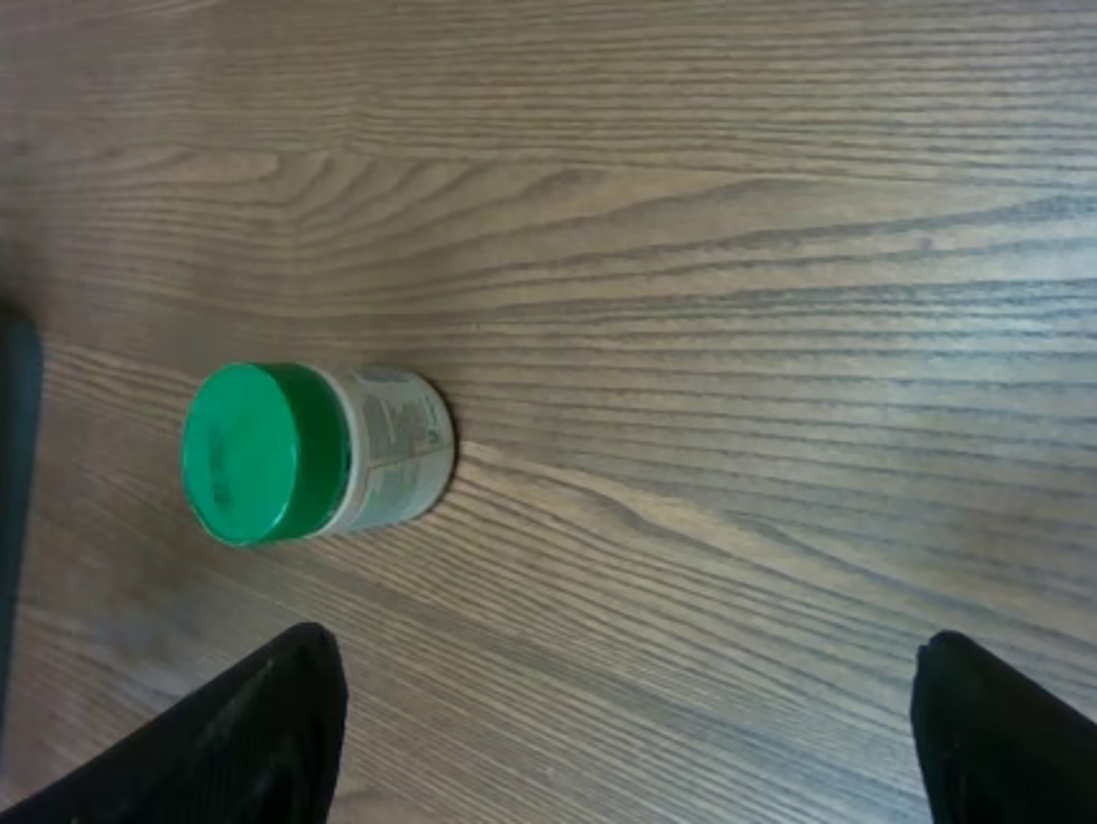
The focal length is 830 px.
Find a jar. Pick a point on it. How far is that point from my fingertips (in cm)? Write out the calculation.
Where the fingertips would meet: at (633, 670), depth: about 9.5 cm
Jar: at (317, 442), depth: about 28.7 cm
Forward = object depth - fingertip depth = 28.7 - 9.5 = 19.2 cm
Right of the fingertips: about -11.0 cm
Down from the fingertips: about -0.8 cm
Straight-line distance = sqrt(forward^2 + right^2 + down^2) = sqrt(19.2^2 + (-11.0)^2 + (-0.8)^2) = 22.1 cm
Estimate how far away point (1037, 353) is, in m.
0.252
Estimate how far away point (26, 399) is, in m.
0.513
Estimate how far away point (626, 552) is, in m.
0.316
